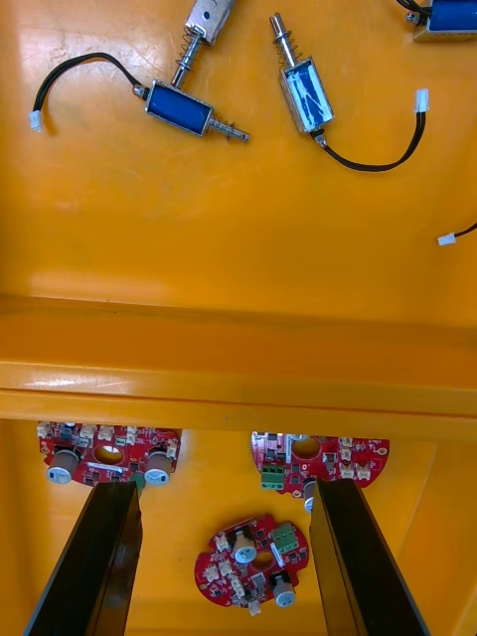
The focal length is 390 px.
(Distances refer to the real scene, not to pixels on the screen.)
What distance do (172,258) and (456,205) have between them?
16.2 centimetres

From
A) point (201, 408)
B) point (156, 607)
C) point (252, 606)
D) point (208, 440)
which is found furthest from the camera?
point (156, 607)

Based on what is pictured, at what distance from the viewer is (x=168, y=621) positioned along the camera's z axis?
33.9 centimetres

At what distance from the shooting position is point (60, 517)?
29.2 cm

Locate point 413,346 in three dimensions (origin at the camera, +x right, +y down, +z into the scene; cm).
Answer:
(10.4, 2.1, 21.8)

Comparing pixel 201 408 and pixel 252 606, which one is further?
pixel 252 606

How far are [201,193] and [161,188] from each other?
0.070ft

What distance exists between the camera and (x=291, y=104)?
0.617 feet

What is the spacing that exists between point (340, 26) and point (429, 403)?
0.185 meters

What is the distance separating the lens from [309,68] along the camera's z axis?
179 millimetres

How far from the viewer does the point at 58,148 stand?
199 millimetres

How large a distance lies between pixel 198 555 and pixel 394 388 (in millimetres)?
228

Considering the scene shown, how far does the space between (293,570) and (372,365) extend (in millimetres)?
219

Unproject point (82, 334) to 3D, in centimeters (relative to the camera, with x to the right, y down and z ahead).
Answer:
(-7.4, 1.3, 19.8)

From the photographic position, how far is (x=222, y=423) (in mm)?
186

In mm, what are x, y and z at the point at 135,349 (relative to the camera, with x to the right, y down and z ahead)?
(-46, 20, 190)

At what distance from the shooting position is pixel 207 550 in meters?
0.306

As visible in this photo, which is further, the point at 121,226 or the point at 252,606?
the point at 252,606

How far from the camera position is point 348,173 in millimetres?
208

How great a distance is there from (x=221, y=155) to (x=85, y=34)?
0.082 metres

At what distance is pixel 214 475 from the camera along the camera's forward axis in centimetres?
27.9

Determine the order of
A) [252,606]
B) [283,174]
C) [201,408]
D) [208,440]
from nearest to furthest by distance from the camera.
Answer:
1. [201,408]
2. [283,174]
3. [208,440]
4. [252,606]

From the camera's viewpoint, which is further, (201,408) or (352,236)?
(352,236)
